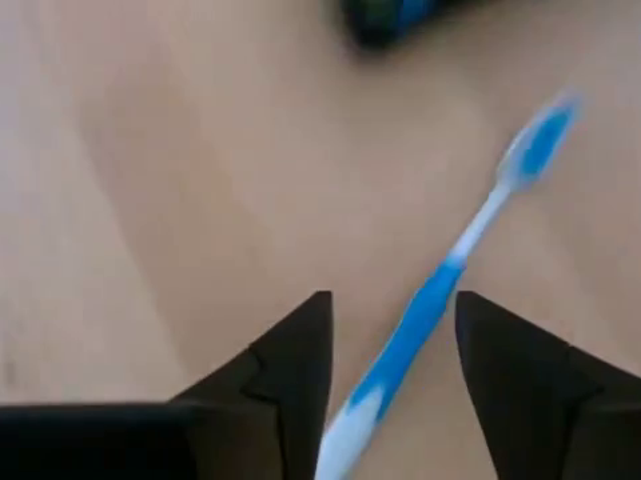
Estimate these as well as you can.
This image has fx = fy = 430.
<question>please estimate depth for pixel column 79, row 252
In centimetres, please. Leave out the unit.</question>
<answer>18.0</answer>
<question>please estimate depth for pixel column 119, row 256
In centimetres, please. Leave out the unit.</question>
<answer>17.6</answer>
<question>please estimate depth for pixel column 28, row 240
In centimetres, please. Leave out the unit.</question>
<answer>18.4</answer>
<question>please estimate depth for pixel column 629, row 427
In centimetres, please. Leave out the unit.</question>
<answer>4.7</answer>
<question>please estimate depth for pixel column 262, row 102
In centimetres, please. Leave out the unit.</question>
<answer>17.1</answer>
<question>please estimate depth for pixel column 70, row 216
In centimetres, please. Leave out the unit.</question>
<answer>18.2</answer>
